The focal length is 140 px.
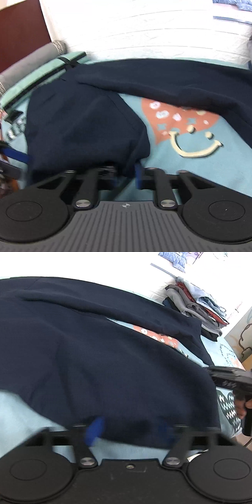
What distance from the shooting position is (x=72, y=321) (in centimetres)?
23.0

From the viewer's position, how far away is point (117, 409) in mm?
152

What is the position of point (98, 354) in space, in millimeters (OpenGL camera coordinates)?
(-35, 30, -185)

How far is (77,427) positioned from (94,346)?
128mm

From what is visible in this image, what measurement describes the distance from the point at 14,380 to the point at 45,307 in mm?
178

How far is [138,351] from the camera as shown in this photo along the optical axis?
0.218m

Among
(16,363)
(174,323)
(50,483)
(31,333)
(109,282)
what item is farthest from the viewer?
(109,282)

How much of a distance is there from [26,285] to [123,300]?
28.9 cm

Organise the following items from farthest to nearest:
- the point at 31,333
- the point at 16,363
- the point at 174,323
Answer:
the point at 174,323
the point at 31,333
the point at 16,363

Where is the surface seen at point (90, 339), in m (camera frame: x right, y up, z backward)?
(-0.053, 0.057, -0.205)

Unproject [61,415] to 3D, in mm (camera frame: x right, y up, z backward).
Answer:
(-66, -38, -134)

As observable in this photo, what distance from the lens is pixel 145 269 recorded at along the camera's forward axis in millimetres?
486

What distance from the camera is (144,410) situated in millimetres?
159

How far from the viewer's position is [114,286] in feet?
1.741

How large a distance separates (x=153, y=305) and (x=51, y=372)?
41.4cm

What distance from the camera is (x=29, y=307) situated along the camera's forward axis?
210mm

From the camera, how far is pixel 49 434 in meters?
0.082

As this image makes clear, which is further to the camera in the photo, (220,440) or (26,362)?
(26,362)

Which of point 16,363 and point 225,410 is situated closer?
point 16,363

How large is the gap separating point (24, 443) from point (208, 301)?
629 millimetres

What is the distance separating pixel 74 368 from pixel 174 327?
0.309m

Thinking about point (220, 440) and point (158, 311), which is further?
point (158, 311)

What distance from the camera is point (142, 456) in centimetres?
14.1
